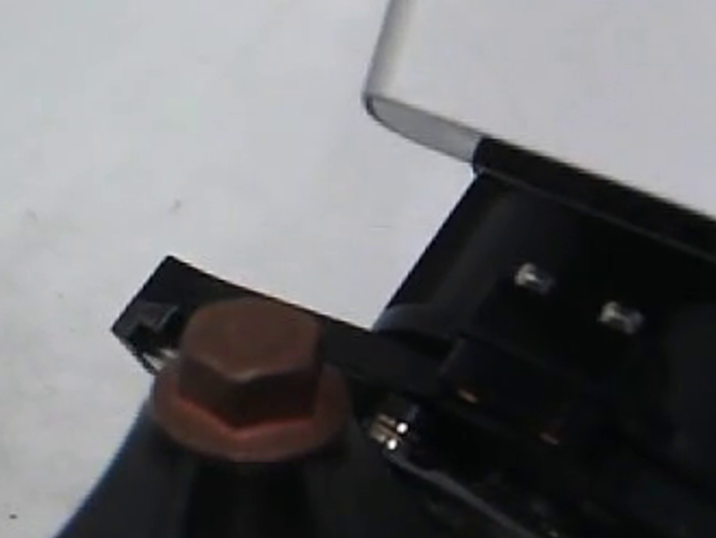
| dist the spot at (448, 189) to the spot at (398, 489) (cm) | 47.3 |
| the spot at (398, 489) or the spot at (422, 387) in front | spot at (398, 489) |
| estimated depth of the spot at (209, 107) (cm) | 60.8 |
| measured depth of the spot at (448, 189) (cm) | 56.5 |
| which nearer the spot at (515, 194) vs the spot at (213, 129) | spot at (515, 194) |
